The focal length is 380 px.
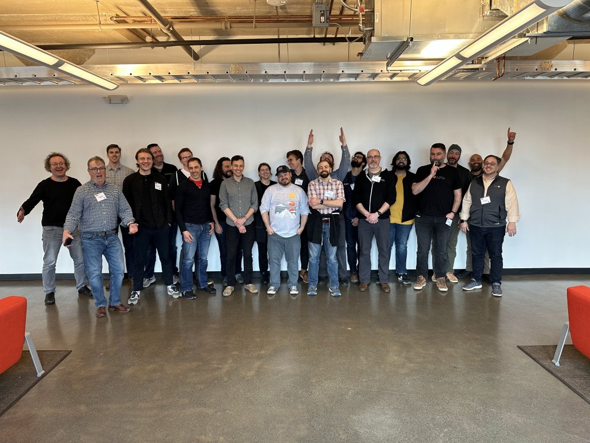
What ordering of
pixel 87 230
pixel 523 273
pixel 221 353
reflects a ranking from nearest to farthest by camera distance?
pixel 221 353 < pixel 87 230 < pixel 523 273

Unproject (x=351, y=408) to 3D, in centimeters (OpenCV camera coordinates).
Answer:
(39, 128, 264)

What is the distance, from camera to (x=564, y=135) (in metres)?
5.69

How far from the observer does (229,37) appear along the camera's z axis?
5703mm

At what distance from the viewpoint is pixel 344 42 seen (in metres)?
5.70

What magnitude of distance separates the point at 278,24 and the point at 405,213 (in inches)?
119

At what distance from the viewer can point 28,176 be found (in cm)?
572

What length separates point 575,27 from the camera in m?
3.20

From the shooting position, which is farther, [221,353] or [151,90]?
[151,90]

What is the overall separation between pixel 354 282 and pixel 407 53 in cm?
302

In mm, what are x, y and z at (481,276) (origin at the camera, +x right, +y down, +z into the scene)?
(2662, 775, 5480)

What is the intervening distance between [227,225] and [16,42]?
2.75 metres

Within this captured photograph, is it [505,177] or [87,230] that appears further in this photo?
[505,177]

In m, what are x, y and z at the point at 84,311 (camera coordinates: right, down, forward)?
(-2.48, 1.06, 4.54)

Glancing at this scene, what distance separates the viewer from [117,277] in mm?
4410

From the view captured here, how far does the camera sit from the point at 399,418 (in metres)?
2.53

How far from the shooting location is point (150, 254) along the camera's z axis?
5.27m

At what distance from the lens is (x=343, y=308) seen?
450 cm

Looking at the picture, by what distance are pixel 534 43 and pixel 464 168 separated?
6.20 ft

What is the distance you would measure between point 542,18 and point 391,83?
3.32 metres

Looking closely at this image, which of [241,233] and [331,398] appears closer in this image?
[331,398]

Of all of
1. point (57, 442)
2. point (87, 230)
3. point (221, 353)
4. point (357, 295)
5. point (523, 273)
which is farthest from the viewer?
point (523, 273)

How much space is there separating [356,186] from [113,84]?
10.7ft
